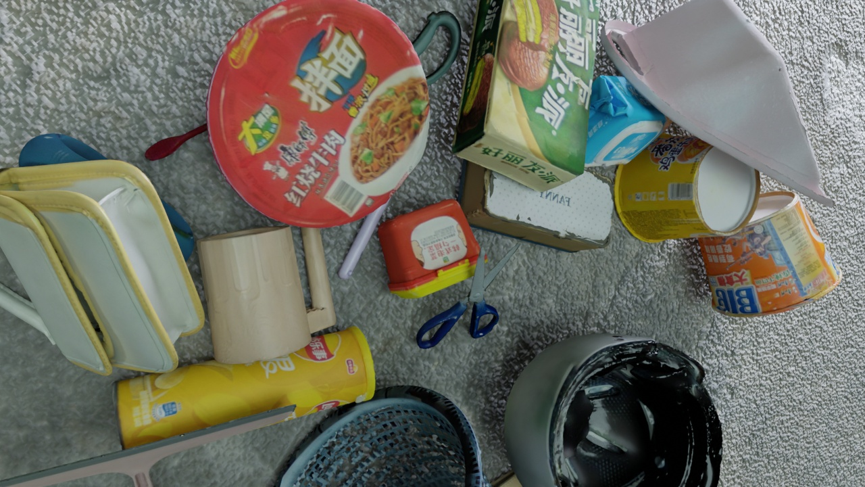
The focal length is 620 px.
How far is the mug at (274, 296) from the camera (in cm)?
55.2
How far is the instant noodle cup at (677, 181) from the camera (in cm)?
73.0
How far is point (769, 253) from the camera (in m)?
0.719
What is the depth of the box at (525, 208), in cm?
66.2
